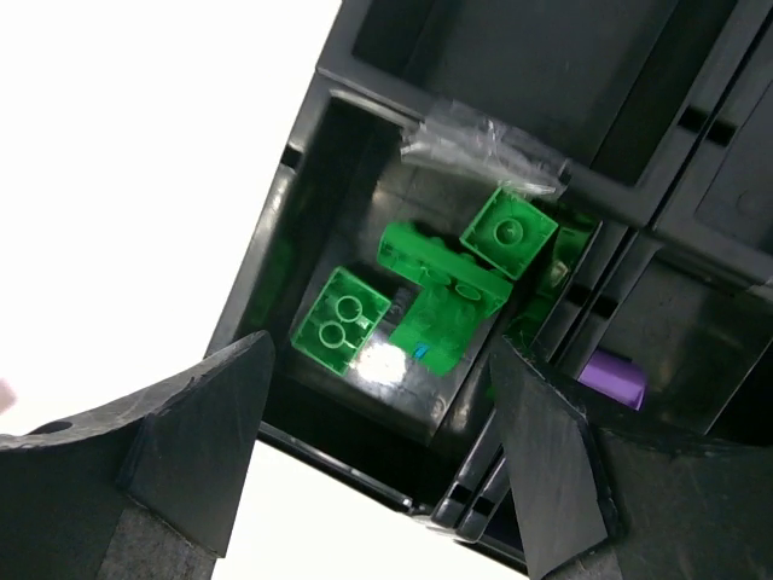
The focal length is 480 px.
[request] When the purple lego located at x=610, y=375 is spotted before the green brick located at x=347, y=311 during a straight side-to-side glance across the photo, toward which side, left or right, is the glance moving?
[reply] Left
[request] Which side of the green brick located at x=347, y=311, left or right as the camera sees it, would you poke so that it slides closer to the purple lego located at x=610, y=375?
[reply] Left
